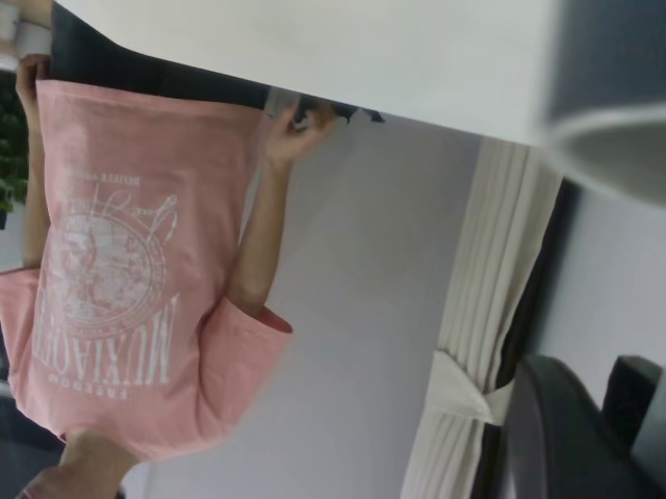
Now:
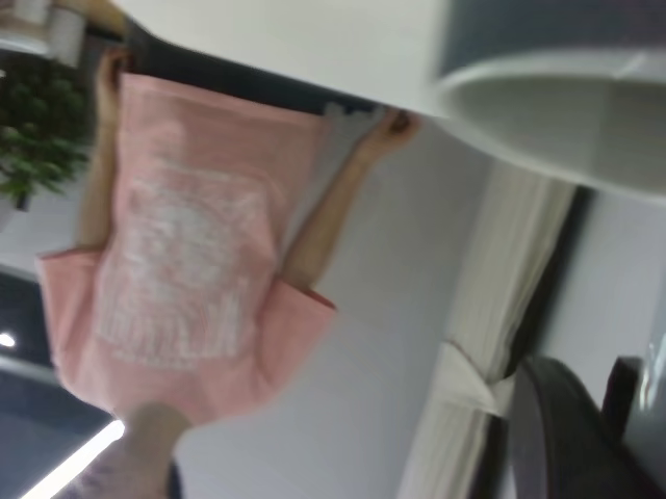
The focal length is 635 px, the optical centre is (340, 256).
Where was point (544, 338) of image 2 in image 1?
[539, 343]
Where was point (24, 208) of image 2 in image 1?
[3, 226]
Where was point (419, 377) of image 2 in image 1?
[412, 387]
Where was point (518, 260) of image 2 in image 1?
[509, 265]
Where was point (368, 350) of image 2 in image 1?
[359, 361]
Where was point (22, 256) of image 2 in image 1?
out of view
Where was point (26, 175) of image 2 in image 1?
[2, 192]
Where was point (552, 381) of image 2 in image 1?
on the gripper
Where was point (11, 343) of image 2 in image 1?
out of view
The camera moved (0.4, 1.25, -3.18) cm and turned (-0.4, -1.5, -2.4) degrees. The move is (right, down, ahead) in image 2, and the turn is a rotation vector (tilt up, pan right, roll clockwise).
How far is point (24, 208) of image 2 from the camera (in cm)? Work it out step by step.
In image 1: (3, 226)
Lens distortion: small
Without the rotation = (3, 226) rotated by (0.4, 1.5, 2.4) degrees = (25, 208)
Parallax in x = 25 − 24 = 1 px, too small to triangulate
Depth ≈ 375.5 cm
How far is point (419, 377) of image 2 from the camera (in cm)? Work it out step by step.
In image 1: (412, 387)
Lens distortion: small
Without the rotation = (412, 387) rotated by (0.4, 1.5, 2.4) degrees = (423, 386)
Parallax in y = 386 − 377 = 9 px, too small to triangulate
Depth ≈ 143.3 cm
